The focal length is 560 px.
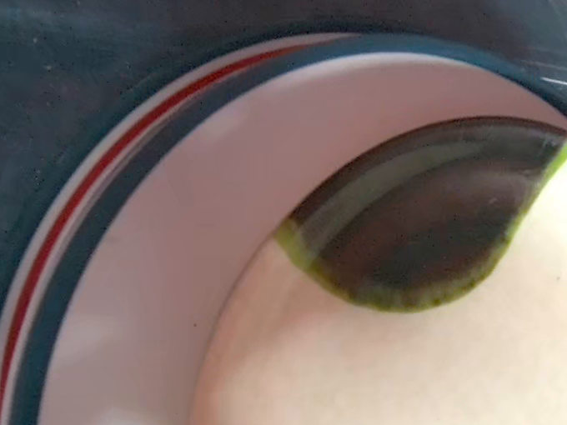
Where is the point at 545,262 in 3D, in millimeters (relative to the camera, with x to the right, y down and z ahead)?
(66, 12, 132)

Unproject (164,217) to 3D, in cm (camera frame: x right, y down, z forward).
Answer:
(-2.2, 0.2, 11.7)

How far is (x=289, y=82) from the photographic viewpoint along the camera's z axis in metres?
0.12

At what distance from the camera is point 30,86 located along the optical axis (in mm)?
166

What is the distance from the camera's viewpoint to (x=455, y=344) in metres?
0.13

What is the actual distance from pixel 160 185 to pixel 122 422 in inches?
1.68

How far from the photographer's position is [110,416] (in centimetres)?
11.0

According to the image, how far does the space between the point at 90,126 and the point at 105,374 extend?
7.7 centimetres

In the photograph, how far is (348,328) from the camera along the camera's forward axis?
0.12 m

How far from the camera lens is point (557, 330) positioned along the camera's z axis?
13.3 centimetres

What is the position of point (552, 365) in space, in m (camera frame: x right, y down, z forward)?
(0.069, 0.037, 0.132)

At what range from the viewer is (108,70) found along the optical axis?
0.561 feet

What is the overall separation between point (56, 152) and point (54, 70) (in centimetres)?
2.0

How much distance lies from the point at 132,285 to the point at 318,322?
0.120 feet

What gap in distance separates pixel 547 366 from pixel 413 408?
0.129 feet

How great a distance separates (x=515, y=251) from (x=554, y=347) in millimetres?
27

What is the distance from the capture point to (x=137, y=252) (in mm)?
115

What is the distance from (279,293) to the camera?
11.7cm
